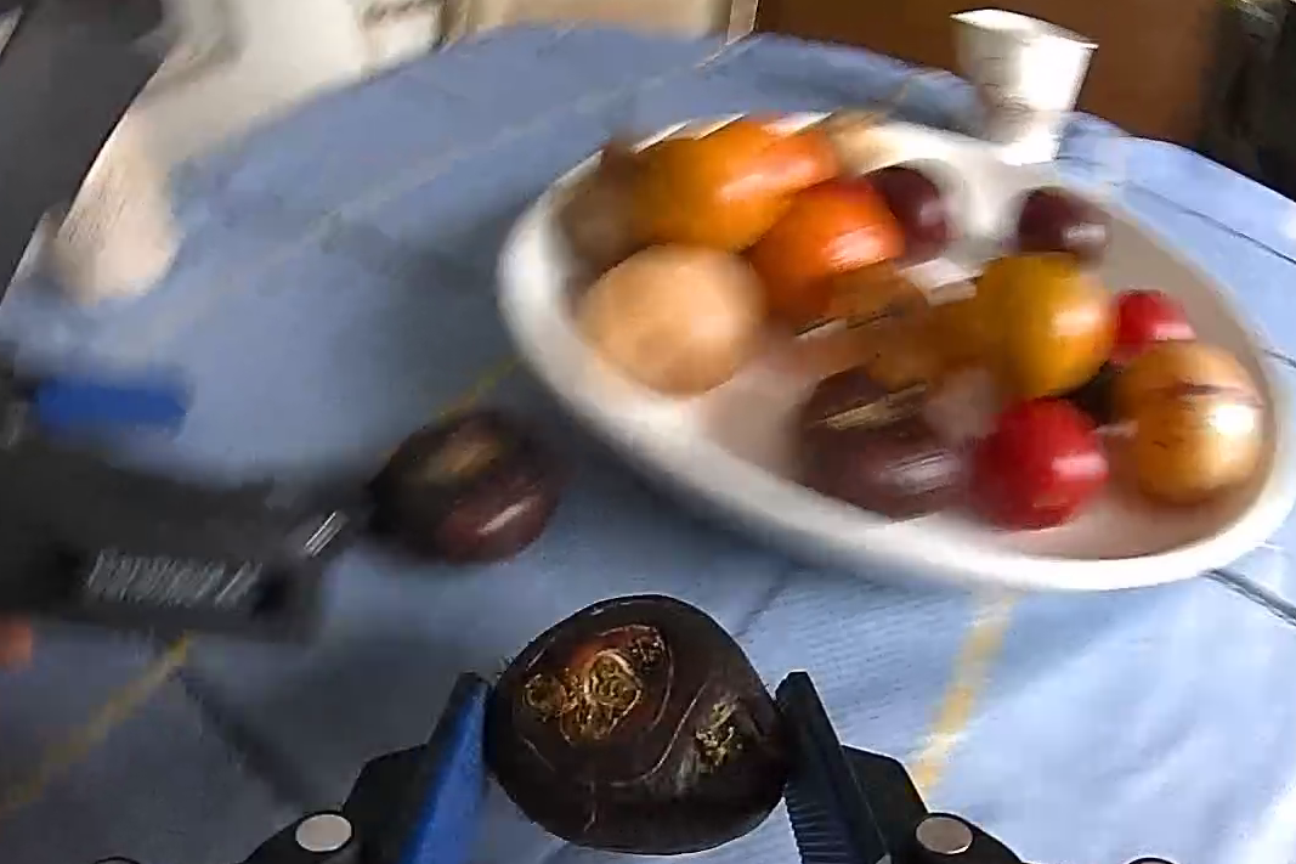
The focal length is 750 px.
### Tell me if the dark fruit at [633, 744] would slide into a 0.9 in opening without touching the sides.
no

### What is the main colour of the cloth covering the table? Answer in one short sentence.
The cloth is mainly blue.

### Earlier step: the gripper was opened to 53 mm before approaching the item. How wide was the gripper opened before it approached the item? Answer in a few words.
53 mm

### Tell me the distance from the camera to the dark fruit at [633, 744]. Round it.
about 4 in

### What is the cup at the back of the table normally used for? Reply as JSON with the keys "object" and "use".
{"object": "cup", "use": "holding drinks"}

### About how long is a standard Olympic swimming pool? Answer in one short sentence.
An Olympic swimming pool is 50 metres long.

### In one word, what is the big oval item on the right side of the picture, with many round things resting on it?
Plate

